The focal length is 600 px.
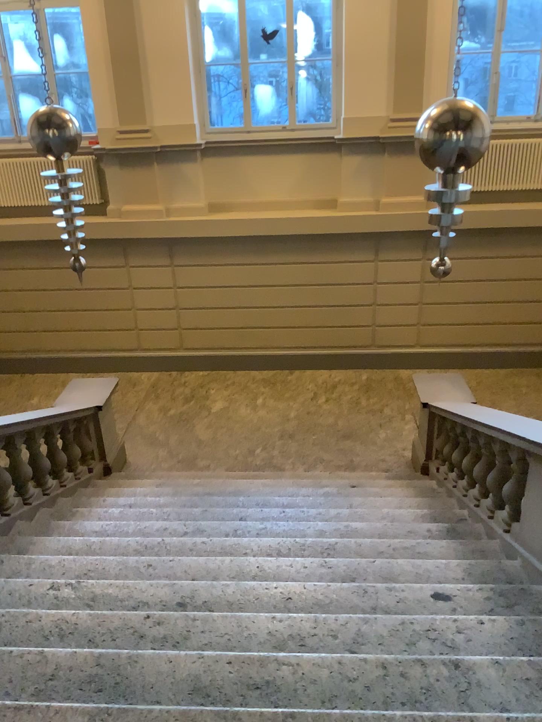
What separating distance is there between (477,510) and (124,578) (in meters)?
2.48

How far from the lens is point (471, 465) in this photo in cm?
427

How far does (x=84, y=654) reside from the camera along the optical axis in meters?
2.33

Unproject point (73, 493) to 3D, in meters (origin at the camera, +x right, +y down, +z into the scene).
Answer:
(-1.60, 1.15, 4.89)

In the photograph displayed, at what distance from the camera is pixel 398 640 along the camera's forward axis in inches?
95.2

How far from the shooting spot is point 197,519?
4223 millimetres

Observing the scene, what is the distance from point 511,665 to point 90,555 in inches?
91.6

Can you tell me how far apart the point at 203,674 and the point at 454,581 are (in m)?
1.46

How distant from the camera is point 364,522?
4.11 meters

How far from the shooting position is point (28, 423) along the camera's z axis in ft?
14.3

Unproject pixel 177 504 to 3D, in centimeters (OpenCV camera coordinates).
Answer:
(-71, 117, 460)

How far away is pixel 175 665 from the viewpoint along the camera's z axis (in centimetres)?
225

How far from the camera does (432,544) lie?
3.62m

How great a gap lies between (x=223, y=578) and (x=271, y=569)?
271 mm

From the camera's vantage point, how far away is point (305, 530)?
3.93 meters

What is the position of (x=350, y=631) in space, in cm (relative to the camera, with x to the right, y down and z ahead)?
(33, 115, 248)
